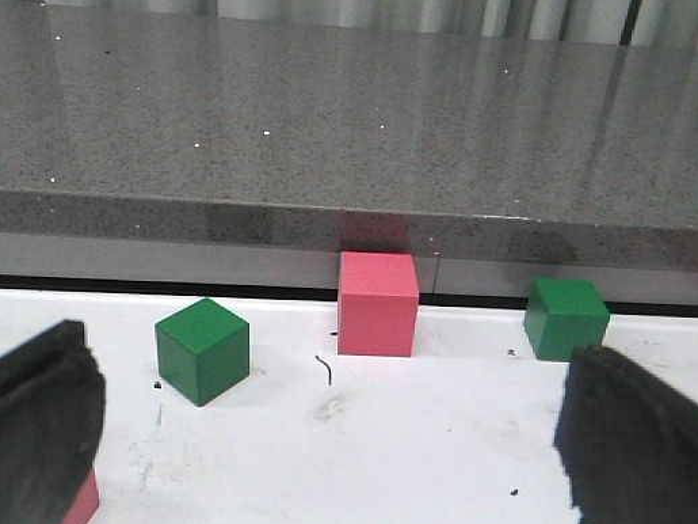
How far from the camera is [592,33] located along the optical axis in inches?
43.01

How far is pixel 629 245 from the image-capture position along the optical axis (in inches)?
22.17

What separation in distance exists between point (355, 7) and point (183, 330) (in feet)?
2.485

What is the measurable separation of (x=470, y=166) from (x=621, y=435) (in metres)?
0.556

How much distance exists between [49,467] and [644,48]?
3.873 ft

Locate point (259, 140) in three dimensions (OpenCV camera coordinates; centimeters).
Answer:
(-8.7, -11.8, 64.2)

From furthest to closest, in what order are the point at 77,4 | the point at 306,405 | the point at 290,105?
the point at 77,4 > the point at 290,105 > the point at 306,405

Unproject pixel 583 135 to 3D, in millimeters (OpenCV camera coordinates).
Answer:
(254, -138, 719)

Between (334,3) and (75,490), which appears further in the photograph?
(334,3)

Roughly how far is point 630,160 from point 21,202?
1.853 ft

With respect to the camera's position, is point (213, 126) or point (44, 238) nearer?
point (44, 238)

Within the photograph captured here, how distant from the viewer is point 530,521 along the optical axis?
1.370 ft

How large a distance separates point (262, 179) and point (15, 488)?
502mm

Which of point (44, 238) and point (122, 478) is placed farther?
point (44, 238)

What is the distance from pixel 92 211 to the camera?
1.763 ft

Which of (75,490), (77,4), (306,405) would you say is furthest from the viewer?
(77,4)

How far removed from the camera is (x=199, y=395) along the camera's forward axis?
46.9 cm

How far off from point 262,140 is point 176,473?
0.331m

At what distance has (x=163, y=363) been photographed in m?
0.483

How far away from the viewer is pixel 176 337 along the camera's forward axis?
1.515 feet

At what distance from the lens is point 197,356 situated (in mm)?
450

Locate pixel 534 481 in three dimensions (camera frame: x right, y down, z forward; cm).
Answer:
(12.1, 14.2, 44.3)

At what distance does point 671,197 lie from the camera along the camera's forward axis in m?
0.601
